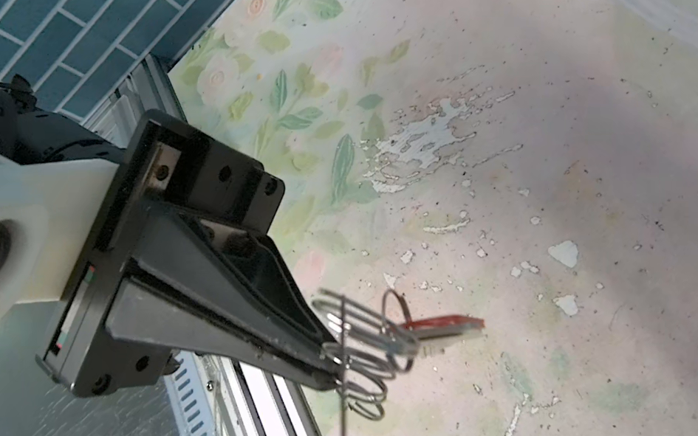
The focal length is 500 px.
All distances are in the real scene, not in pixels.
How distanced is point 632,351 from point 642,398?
0.03m

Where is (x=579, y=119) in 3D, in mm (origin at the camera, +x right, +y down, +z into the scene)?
(181, -73, 394)

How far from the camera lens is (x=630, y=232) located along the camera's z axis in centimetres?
36.0

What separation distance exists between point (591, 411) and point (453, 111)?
0.24 metres

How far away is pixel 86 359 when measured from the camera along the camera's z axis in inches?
6.57

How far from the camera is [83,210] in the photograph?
0.544ft

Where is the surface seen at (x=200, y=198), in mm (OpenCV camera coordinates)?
(-56, -7, 189)

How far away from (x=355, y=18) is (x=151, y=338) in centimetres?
43.7

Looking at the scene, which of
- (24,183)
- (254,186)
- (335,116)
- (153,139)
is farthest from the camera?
(335,116)

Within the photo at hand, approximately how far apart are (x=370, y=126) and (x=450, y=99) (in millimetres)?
81

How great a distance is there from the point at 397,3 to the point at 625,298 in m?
0.33

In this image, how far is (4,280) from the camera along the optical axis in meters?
0.12

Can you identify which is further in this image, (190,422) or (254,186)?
(190,422)

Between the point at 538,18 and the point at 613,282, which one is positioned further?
the point at 538,18

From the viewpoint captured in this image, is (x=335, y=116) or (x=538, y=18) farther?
(x=335, y=116)

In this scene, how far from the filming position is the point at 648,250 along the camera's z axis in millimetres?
353

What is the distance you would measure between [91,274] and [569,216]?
331 millimetres

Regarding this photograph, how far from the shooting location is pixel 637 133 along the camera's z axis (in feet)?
1.22

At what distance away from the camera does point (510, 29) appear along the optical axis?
438mm

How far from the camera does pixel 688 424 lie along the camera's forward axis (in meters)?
0.32

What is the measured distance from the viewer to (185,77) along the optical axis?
640 millimetres

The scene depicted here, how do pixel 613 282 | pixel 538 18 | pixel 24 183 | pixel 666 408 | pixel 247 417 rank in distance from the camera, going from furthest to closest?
pixel 247 417 → pixel 538 18 → pixel 613 282 → pixel 666 408 → pixel 24 183

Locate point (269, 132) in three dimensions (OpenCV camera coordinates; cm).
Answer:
(-8.8, -8.9, 54.9)
